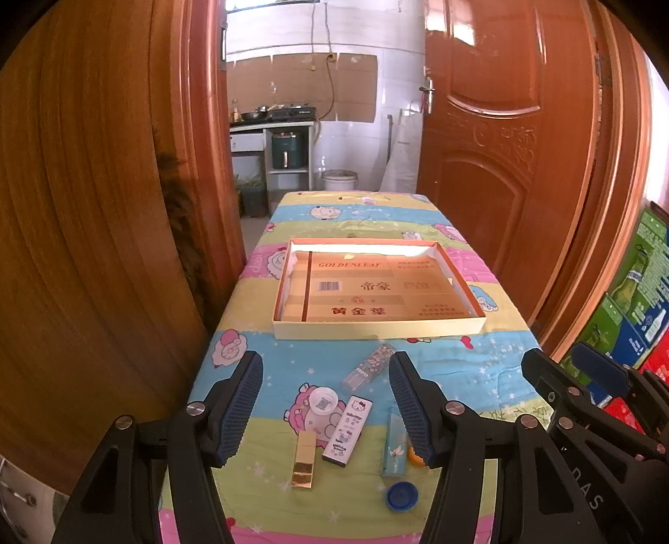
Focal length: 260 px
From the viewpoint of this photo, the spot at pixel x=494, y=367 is 293 mm away.
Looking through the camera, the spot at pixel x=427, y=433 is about 66 mm away.
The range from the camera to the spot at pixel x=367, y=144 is 2152 mm.
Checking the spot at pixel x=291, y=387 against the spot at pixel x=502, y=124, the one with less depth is the spot at pixel x=291, y=387.
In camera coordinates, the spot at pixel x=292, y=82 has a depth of 1807 mm.
